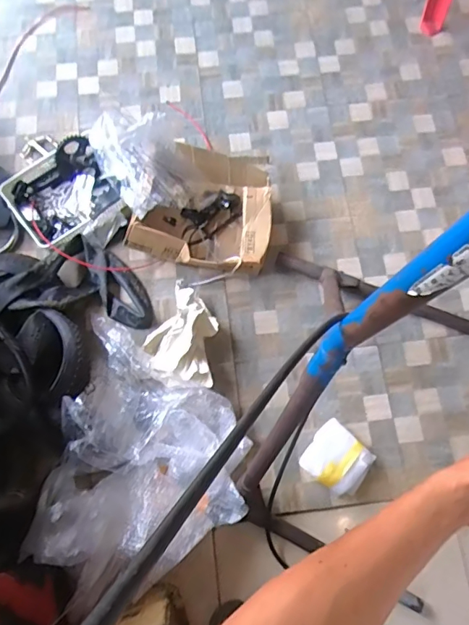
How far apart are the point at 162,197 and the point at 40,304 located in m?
0.419

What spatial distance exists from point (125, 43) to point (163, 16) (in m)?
0.172

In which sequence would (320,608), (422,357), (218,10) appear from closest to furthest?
(320,608) → (422,357) → (218,10)

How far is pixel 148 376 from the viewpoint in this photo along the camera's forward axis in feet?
4.175

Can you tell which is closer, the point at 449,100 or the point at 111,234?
the point at 111,234

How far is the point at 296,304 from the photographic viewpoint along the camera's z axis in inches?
52.88

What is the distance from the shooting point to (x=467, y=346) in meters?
1.318

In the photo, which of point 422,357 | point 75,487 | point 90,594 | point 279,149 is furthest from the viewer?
point 279,149

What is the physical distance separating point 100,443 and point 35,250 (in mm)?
626

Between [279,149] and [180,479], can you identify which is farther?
[279,149]

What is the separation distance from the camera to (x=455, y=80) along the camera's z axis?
156.9cm

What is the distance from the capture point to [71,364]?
1.098 meters

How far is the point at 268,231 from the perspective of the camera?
4.288 ft

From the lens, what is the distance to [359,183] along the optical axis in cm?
147.0

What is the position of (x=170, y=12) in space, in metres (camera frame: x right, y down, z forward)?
(-0.222, -1.041, 1.661)

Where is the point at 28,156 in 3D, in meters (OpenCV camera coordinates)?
(-0.625, -0.473, 1.452)

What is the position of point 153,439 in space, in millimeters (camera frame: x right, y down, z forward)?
(-196, 306, 1153)

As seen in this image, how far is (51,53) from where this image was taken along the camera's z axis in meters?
1.584

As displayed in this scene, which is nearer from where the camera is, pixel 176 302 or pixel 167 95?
pixel 176 302

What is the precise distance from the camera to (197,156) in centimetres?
134.8

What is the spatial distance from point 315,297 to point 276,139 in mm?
551

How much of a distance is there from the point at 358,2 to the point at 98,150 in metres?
1.144

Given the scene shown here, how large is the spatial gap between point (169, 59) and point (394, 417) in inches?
52.45
